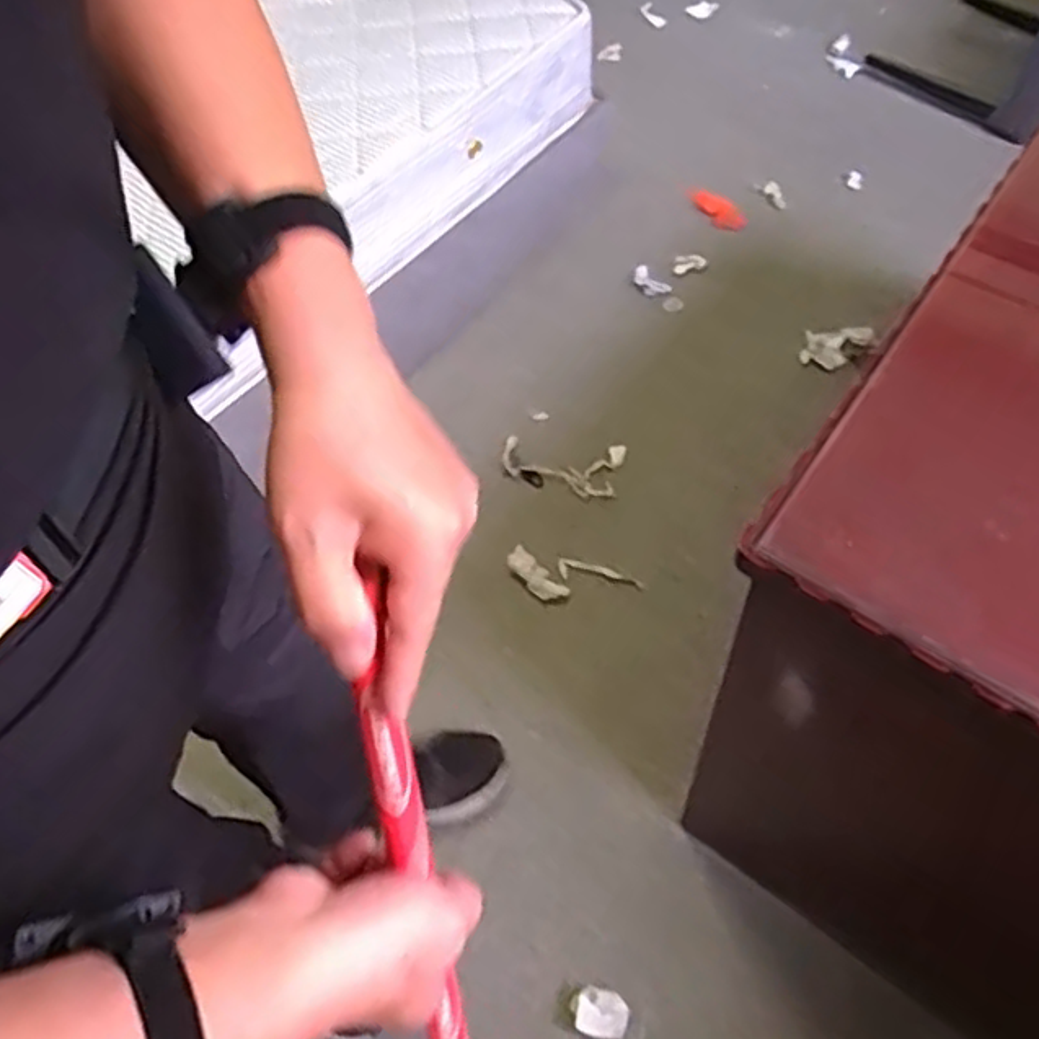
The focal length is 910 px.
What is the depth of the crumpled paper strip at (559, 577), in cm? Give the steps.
Edges: (506, 557), (640, 590)
True span ≈ 22.2 cm
Span in pixels = √((640 − 506)² + (590 − 557)²) = 138 px
Depth = focal length × true span / span in pixels = 910 × 22.2 / 138 = 146.4 cm
